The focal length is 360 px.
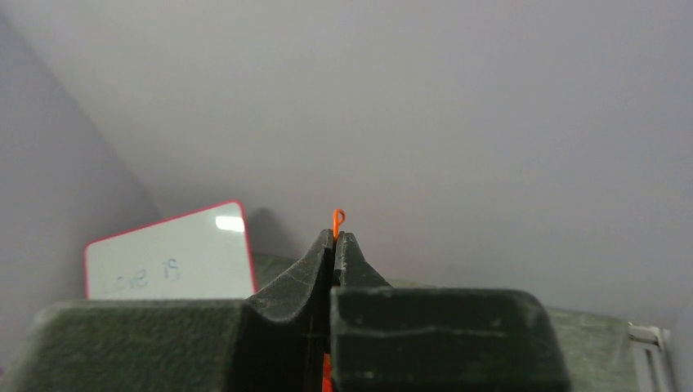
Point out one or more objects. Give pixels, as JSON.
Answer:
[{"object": "orange cable", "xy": [337, 219]}]

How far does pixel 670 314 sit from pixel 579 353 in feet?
0.51

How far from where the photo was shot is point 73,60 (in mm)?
724

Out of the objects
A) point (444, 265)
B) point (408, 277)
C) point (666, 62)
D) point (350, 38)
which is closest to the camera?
point (666, 62)

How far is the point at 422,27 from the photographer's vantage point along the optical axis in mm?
435

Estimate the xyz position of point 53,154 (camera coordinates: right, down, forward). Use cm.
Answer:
(-66.7, -8.8, 78.0)

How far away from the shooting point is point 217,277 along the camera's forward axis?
28.88 inches

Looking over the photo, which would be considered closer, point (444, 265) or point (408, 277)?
point (444, 265)

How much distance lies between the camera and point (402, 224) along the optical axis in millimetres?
682

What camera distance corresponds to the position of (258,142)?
2.244 feet

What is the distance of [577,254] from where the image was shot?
1.868ft

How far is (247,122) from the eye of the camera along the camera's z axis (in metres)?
0.66

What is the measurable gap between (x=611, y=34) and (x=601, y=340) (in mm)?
505

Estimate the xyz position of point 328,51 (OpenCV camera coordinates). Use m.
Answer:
(-0.034, -0.203, 0.503)

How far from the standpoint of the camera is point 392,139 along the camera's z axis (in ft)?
1.84

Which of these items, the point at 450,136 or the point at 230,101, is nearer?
the point at 450,136

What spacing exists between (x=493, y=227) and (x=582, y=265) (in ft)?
0.51

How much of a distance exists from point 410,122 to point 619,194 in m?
0.30
